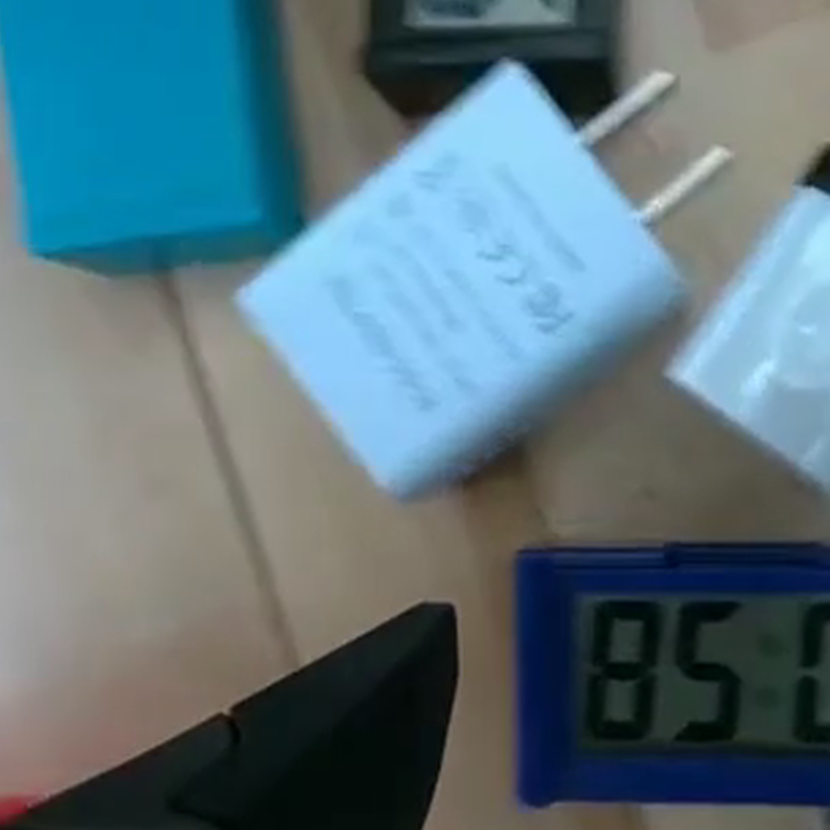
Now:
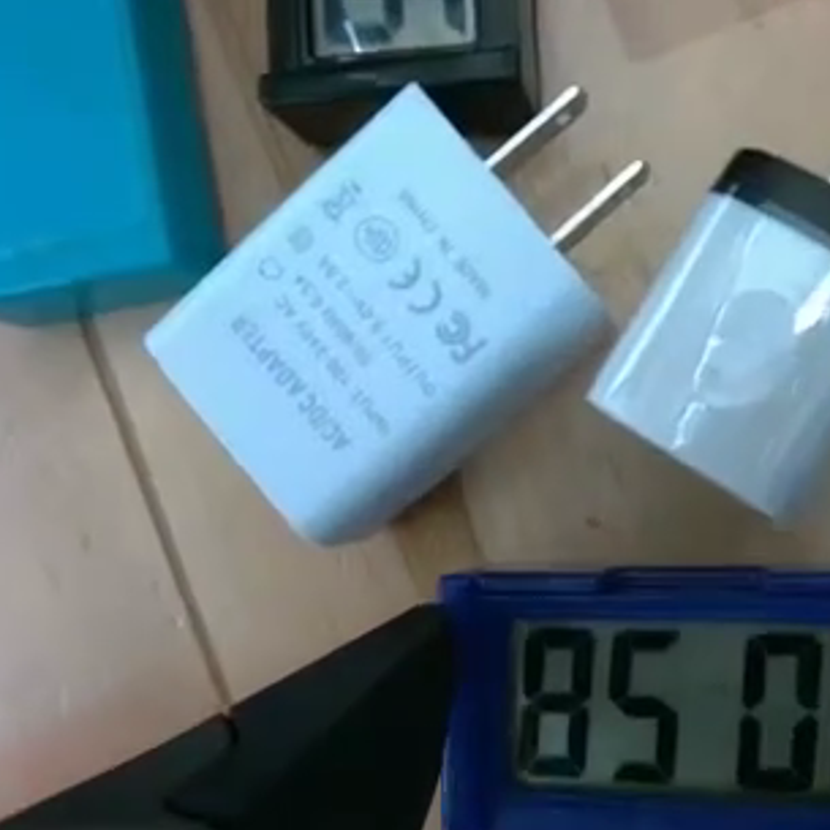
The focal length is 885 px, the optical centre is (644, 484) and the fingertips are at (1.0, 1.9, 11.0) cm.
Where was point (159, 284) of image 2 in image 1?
[244, 241]
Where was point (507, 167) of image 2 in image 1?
[598, 144]
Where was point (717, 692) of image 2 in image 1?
[776, 656]
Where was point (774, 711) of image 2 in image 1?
[829, 672]
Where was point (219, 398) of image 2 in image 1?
[312, 356]
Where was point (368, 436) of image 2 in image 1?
[455, 399]
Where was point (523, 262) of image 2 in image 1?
[611, 238]
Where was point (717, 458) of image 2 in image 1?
[789, 437]
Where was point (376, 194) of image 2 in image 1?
[473, 167]
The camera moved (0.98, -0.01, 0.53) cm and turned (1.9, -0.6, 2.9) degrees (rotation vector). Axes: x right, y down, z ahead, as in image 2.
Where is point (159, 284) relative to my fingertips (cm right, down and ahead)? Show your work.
Same point in image 1: (244, 241)
Lens distortion: small
Corrected for the turn = (244, 241) rotated by (-1.9, 0.6, -2.9) degrees = (247, 293)
Parallax in x = 247 - 159 = 88 px
Pixels from centre = 247 - 644 = -397 px
Depth = (focal length · move right - pixels from centre · move ahead) / parallax = (885 · 0.98 - (-397) · 0.53) / 88 = (867.3 - (-210.41)) / 88 = 1077.71 / 88 = 12.2 cm
Right of the camera = (x - centre x) · depth / focal length = (159 - 644) · 12.2 / 885 = -6.7 cm
Down from the camera = (y - centre y) · depth / focal length = (284 - 484) · 12.2 / 885 = -2.8 cm
Offset = (right, down, depth) - fingertips = (-6.7, -2.8, 12.2) - (1.0, 1.9, 11.0) = (-7.7, -4.7, 1.2) cm
Between the fingers? no
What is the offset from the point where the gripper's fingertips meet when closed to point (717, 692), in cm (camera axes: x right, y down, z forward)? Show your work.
Same point in image 1: (776, 656)
Lens distortion: small
Corrected for the turn = (776, 656) rotated by (-1.9, 0.6, -2.9) degrees = (796, 680)
Parallax in x = 796 - 717 = 79 px
Pixels from centre = 796 - 644 = 152 px
Depth = (focal length · move right - pixels from centre · move ahead) / parallax = (885 · 0.98 - 152 · 0.53) / 79 = (867.3 - 80.56) / 79 = 786.74 / 79 = 10.0 cm
Right of the camera = (x - centre x) · depth / focal length = (717 - 644) · 10.0 / 885 = 0.8 cm
Down from the camera = (y - centre y) · depth / focal length = (692 - 484) · 10.0 / 885 = 2.4 cm
Offset = (right, down, depth) - fingertips = (0.8, 2.4, 10.0) - (1.0, 1.9, 11.0) = (-0.2, 0.5, -1.0) cm
Between the fingers? yes
